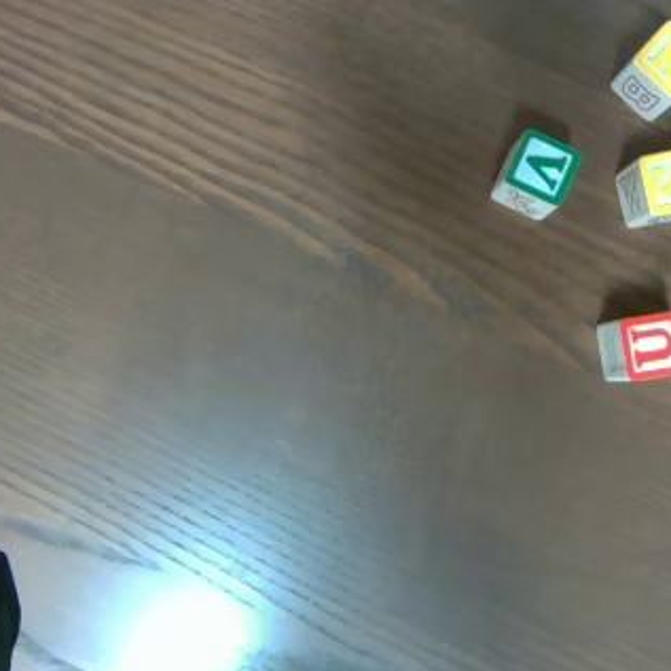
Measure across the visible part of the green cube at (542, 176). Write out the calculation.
Real span: about 3.4 cm
Edge pixels: (504, 160), (568, 188)
Apparent span = sqrt((568 - 504)^2 + (188 - 160)^2) = 70 px
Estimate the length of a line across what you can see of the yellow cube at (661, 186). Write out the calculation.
Real span: about 3.3 cm
Edge pixels: (655, 154), (668, 220)
Apparent span = sqrt((668 - 655)^2 + (220 - 154)^2) = 67 px
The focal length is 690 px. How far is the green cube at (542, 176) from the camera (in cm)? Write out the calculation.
Distance from the camera = focal length * real span / apparent span = 690 * 3.4 / 70 = 33.5 cm
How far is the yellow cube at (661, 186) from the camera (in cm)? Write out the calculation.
Distance from the camera = focal length * real span / apparent span = 690 * 3.3 / 67 = 34.0 cm
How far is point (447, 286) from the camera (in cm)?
36.0
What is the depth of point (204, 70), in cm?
36.3
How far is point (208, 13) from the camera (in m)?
0.365
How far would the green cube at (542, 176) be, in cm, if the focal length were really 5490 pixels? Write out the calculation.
Distance from the camera = focal length * real span / apparent span = 5490 * 3.4 / 70 = 266.7 cm
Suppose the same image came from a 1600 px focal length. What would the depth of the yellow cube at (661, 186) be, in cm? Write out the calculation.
Distance from the camera = focal length * real span / apparent span = 1600 * 3.3 / 67 = 78.8 cm
